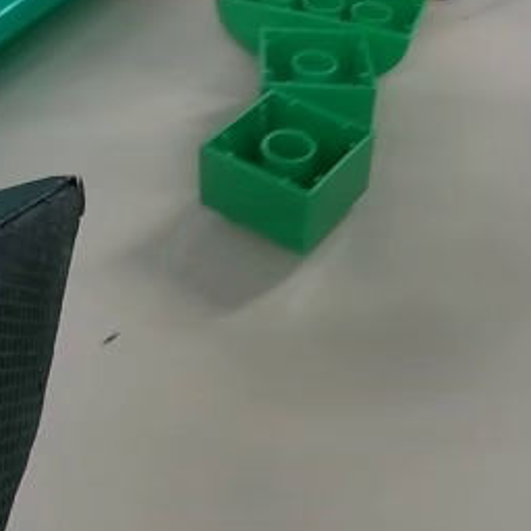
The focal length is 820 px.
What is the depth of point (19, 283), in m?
0.08
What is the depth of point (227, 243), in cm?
20.0
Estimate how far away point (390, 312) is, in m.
0.18
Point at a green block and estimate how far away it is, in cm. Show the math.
Pixel: (287, 171)
Opposite edges: (218, 134), (354, 201)
Size in pixels = √((354 - 218)² + (201 - 134)²) = 152 px
Actual size ≈ 3.7 cm
Depth = focal length × actual size / size in pixels = 820 × 3.7 / 152 = 20.0 cm
